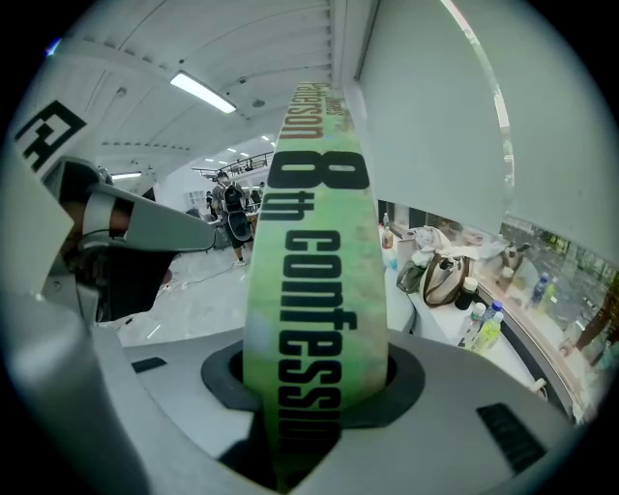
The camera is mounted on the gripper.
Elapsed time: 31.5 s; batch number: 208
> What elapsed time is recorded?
The recorded elapsed time is 31.5 seconds.
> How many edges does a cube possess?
A cube possesses twelve edges.
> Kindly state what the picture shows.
The picture shows a wide-angle view of a green item bearing the words "8th confession", held upright in a grey structure within a bright interior.
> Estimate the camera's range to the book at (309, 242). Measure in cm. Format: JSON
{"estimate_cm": 6.6}
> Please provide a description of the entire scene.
A fisheye view shows a green object with printed lettering standing upright in a dark-rimmed opening of a grey structure. To the right, bottles, a bag and other items rest on a white ledge beside a window with a pale blind. In the background, people are present in a bright room with a white ceiling and strip lights.
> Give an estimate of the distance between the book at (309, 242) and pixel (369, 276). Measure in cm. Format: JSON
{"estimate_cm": 3.1}
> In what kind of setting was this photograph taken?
The photograph was taken indoors, in a bright room with a white ceiling and strip lighting.
